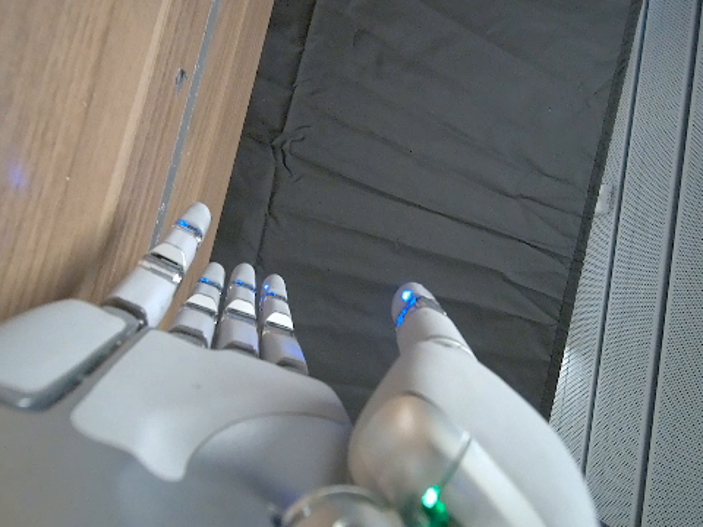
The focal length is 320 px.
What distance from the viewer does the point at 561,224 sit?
34.55 inches

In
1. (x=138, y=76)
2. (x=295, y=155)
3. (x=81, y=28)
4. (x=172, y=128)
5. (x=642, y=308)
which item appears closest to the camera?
(x=81, y=28)

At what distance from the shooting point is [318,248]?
644 mm

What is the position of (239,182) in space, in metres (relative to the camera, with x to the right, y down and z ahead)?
(-0.210, -0.139, 0.578)

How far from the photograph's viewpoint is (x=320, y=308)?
64.2 centimetres

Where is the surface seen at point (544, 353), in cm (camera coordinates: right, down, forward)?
(45.2, 20.2, 86.1)

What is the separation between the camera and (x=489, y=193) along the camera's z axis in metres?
0.816

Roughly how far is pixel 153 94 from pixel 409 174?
2.040 feet

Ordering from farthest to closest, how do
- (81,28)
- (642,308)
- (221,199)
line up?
(642,308) > (221,199) > (81,28)

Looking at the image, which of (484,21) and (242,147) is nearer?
(242,147)

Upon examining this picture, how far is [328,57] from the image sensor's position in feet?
2.221

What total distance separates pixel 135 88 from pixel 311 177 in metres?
0.499

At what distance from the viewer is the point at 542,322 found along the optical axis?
85.8 cm

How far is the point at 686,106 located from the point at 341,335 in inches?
68.59

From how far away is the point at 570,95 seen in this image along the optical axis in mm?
890

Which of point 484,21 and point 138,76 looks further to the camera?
point 484,21

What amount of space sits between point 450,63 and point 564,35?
31.4 centimetres

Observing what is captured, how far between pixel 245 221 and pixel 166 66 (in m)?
0.409

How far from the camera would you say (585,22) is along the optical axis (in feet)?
2.963

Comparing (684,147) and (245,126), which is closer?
(245,126)

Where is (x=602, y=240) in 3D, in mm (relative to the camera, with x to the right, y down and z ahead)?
(1108, -91, 1668)

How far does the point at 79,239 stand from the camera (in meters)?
0.131

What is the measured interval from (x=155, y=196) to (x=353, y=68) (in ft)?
2.003
